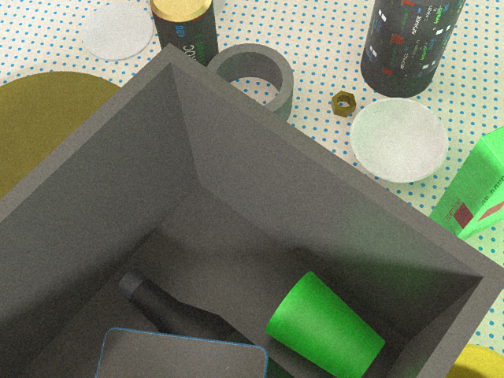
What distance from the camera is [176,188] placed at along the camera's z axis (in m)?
0.607

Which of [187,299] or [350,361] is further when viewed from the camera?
[187,299]

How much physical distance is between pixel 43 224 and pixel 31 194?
0.139ft

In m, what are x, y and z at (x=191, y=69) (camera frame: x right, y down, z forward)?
(-0.046, -0.092, 0.451)

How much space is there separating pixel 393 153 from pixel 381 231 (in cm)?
25.1

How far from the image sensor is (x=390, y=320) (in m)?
0.563

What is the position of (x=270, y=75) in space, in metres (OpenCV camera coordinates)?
(0.022, -0.134, 0.694)

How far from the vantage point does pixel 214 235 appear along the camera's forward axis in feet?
2.049

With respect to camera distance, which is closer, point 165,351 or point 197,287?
point 165,351

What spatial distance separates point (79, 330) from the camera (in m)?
0.585

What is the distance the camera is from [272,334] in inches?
21.18

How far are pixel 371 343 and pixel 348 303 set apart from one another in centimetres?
8.0

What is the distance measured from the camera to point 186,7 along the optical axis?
60.4 cm

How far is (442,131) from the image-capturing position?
64.0cm

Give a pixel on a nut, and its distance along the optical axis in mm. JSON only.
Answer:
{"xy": [346, 98], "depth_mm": 689}

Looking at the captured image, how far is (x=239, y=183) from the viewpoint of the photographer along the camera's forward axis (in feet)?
1.840

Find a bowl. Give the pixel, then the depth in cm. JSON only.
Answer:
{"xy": [398, 140], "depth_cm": 66.7}

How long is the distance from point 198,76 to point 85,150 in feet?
0.330

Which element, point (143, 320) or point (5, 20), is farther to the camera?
point (5, 20)
